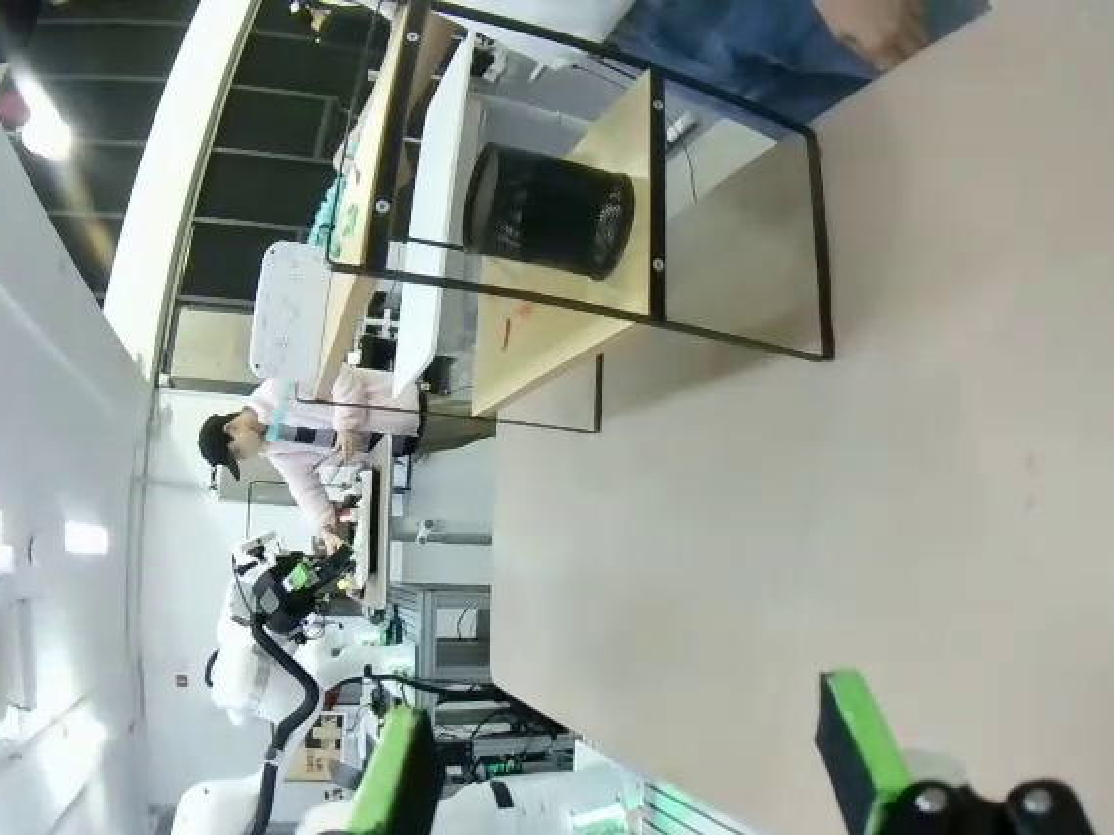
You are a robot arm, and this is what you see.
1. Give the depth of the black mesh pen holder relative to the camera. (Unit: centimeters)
45.8 cm
